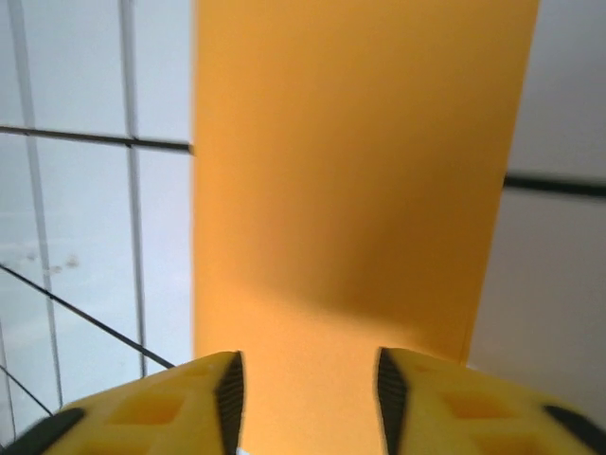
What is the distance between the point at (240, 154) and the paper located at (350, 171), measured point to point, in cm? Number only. 4.2
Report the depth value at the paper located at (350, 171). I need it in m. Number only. 0.105
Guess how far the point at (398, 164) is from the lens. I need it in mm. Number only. 97
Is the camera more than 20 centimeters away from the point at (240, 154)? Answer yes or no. No.
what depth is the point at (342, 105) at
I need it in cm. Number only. 10.3
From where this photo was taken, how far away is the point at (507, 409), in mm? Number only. 63
